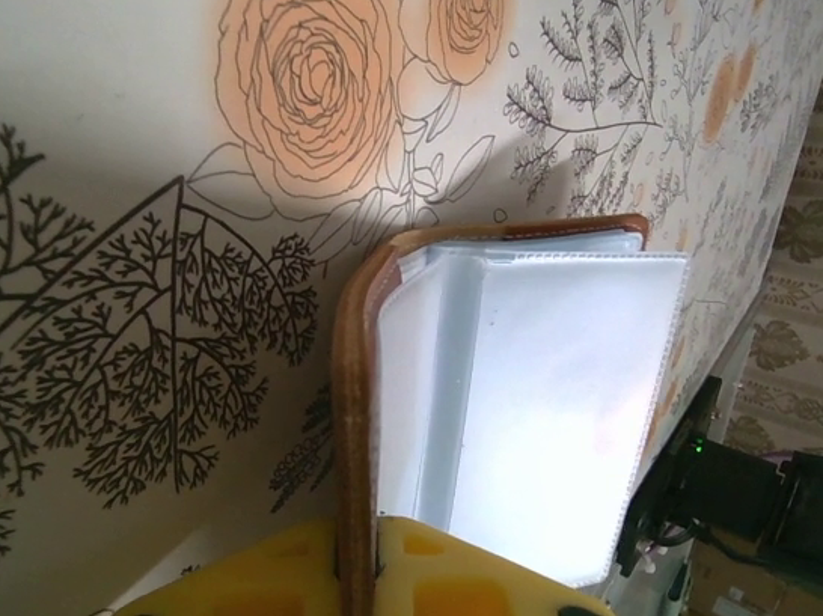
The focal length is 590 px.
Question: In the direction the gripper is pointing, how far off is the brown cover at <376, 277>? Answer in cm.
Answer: 2.3 centimeters.

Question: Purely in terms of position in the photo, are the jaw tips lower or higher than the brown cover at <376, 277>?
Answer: Lower.

